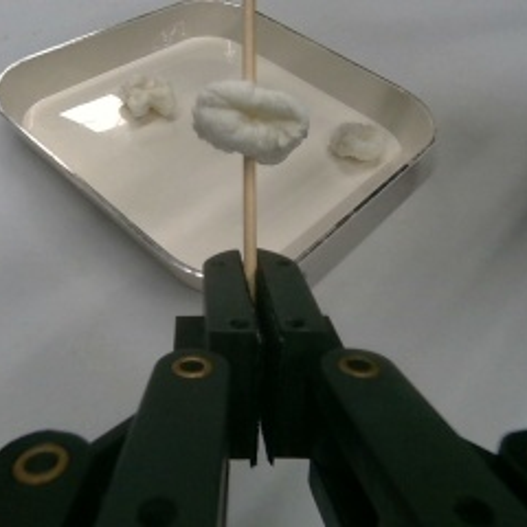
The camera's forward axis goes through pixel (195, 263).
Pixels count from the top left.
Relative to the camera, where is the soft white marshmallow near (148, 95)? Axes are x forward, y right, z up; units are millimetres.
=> (207, -21, 73)
